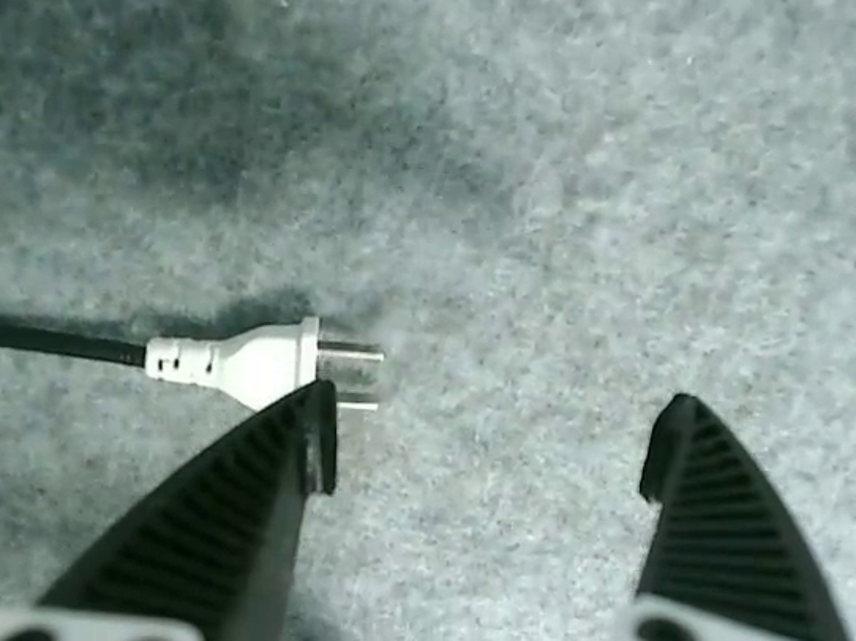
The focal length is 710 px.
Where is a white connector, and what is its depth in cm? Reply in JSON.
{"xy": [270, 360], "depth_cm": 16.0}
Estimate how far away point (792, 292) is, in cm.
16.7
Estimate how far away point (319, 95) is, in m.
0.15
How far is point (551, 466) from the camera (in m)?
0.18
